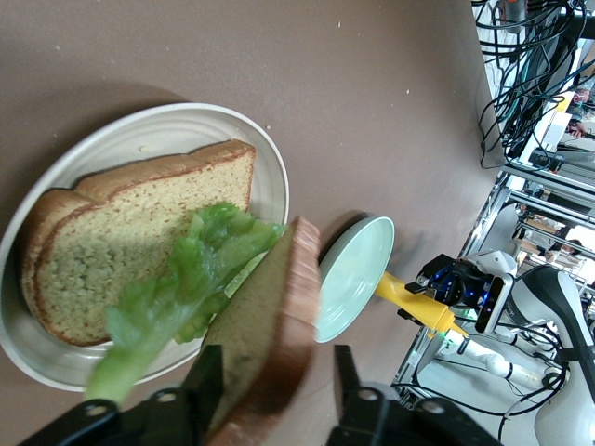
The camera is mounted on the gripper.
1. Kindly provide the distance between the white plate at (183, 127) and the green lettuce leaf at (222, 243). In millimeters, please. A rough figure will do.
80 mm
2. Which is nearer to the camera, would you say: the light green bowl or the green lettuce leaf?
the green lettuce leaf
